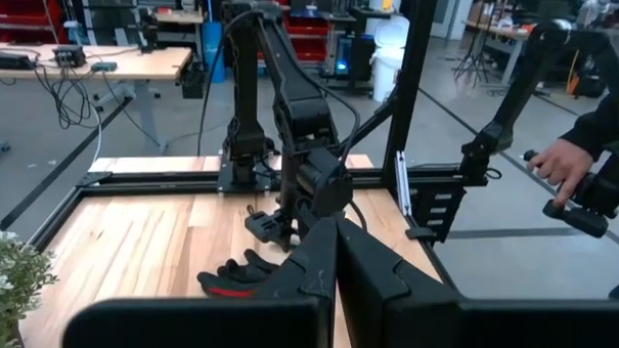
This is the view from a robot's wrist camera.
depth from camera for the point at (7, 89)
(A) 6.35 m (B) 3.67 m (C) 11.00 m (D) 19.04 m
B
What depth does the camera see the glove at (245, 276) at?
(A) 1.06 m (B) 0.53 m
B
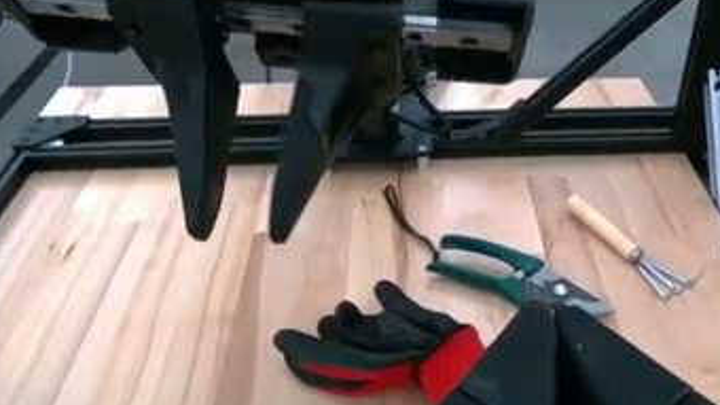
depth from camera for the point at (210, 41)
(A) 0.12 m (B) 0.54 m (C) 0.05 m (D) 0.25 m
D
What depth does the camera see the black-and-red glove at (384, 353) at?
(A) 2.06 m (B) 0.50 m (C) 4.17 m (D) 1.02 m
B
